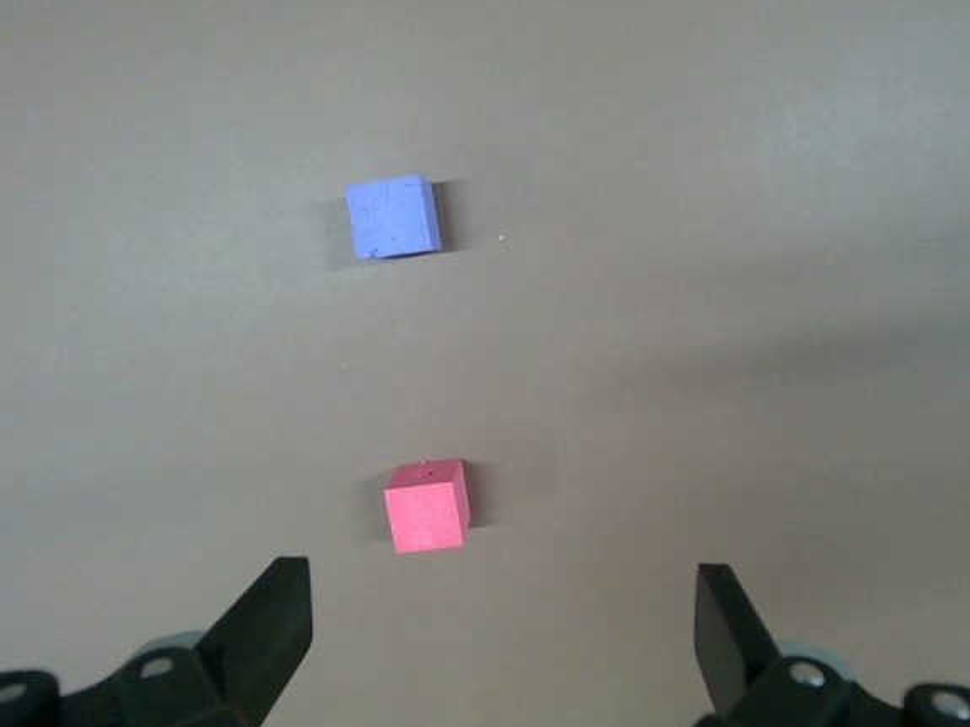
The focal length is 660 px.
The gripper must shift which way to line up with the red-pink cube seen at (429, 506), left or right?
Left
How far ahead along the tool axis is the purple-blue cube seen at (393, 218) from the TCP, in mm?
368 mm
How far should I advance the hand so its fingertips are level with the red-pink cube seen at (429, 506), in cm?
38.6 cm
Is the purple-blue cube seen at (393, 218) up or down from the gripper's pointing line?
Up
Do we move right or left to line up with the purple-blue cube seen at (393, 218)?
Left
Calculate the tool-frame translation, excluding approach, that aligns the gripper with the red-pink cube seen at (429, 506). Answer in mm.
89 mm left; 103 mm down
